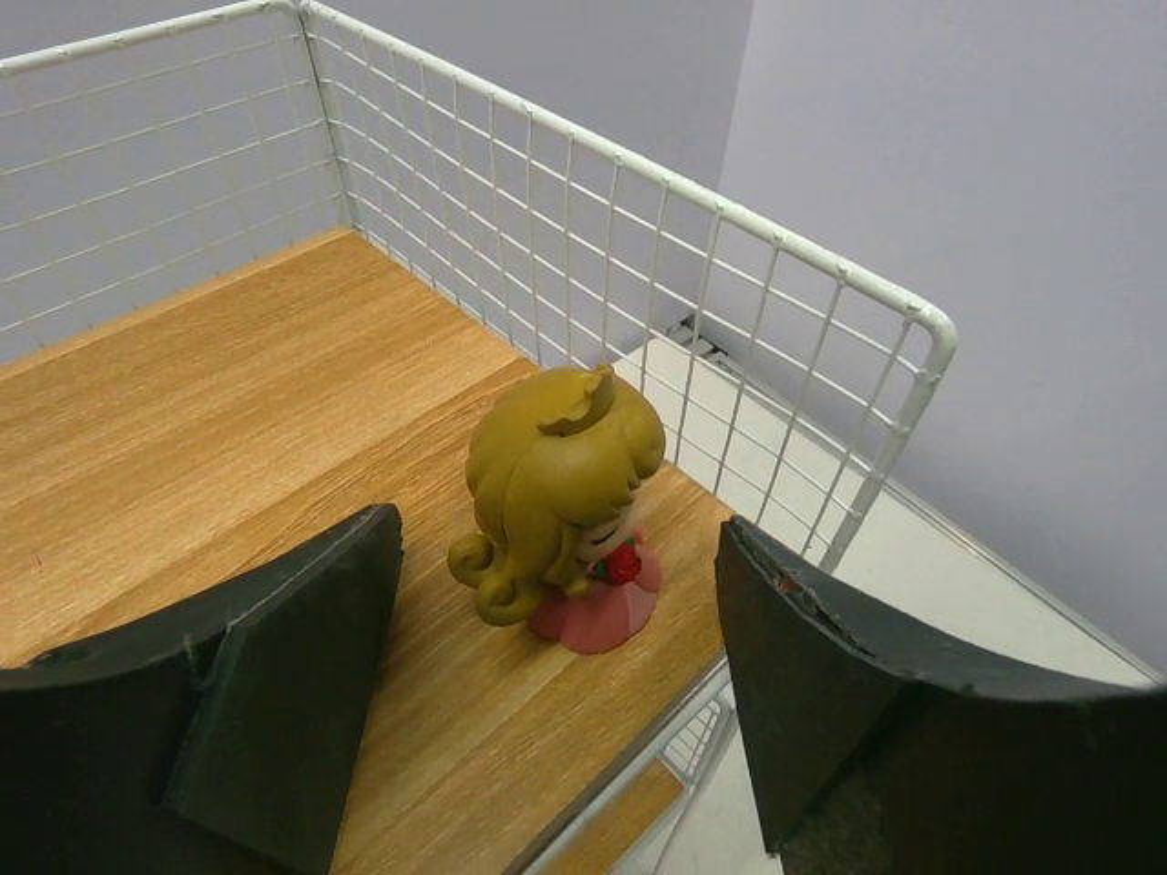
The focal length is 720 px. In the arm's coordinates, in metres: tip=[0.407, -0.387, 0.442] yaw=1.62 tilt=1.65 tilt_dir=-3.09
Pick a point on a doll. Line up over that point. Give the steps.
Doll: pixel (557, 560)
Spot straight below the gripper: (555, 527)
Offset right in the picture ≈ 0.001 m
Offset up in the picture ≈ -0.021 m
Picture right, in the arm's axes = (cos(yaw), sin(yaw)) = (cos(1.62), sin(1.62)) = (-0.049, 0.999)
Picture up, in the arm's axes = (-sin(yaw), cos(yaw)) = (-0.999, -0.049)
Move = offset right × picture right + offset up × picture up = 0.001 × (-0.049, 0.999) + (-0.021) × (-0.999, -0.049) = (0.021, 0.002) m
New position = tip + move = (0.407, -0.387) + (0.021, 0.002) = (0.428, -0.385) m
Length of the move = √(0.021² + 0.002²) = 0.021 m
Lined up to begin with (within 0.02 m)? 0.021 ≥ 0.02, so no
